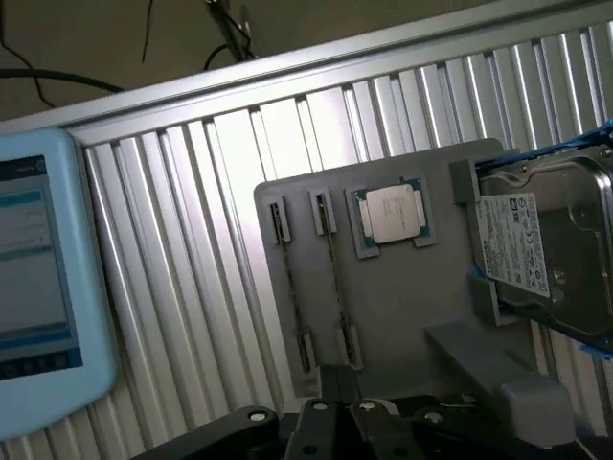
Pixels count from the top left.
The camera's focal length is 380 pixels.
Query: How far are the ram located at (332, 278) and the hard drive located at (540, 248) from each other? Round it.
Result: around 15 cm
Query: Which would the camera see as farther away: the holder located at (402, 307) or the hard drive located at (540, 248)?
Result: the holder
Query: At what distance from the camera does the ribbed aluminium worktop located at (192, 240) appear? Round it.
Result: around 32 cm
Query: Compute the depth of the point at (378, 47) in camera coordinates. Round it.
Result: around 31 cm
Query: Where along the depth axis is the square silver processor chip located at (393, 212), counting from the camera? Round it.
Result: around 30 cm
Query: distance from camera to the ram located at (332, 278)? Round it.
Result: around 31 cm
